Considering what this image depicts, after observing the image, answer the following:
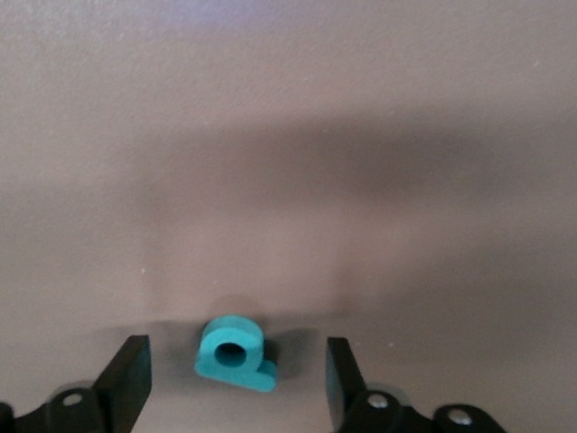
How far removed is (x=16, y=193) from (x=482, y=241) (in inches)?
6.57

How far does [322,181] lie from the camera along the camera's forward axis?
0.148 metres

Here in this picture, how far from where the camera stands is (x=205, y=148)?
0.470ft

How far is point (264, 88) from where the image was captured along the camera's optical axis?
0.138 m

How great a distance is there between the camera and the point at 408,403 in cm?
17.5

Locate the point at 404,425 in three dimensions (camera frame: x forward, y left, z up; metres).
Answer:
(0.111, -0.029, -0.053)

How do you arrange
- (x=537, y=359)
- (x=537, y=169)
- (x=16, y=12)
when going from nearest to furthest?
(x=16, y=12) → (x=537, y=169) → (x=537, y=359)

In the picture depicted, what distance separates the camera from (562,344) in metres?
0.171

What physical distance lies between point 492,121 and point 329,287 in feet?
0.263

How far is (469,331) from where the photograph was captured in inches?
6.63

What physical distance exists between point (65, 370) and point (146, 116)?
0.354 feet

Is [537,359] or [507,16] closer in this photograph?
[507,16]

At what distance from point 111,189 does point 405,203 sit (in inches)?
4.05

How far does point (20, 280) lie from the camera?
0.513 feet

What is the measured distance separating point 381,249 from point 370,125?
4.5 cm

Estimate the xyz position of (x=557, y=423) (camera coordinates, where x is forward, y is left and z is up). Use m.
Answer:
(0.183, -0.110, -0.085)

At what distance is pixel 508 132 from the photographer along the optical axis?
0.475 feet

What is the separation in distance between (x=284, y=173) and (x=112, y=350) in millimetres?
98

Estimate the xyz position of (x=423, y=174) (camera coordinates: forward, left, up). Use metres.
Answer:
(0.148, -0.046, 0.015)

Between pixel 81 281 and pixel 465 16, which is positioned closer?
pixel 465 16

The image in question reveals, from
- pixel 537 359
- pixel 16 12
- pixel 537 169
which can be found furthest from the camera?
pixel 537 359

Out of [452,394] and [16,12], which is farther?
[452,394]

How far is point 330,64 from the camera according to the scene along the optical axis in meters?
0.136
